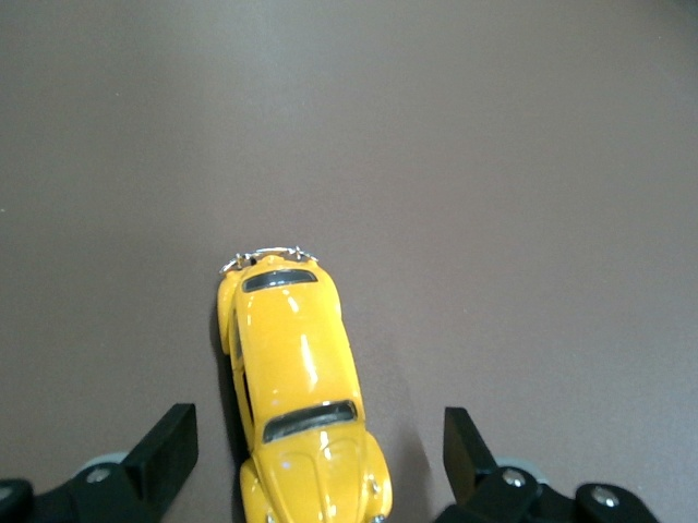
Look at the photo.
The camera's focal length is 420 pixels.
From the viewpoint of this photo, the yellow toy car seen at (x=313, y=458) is 13 cm away.
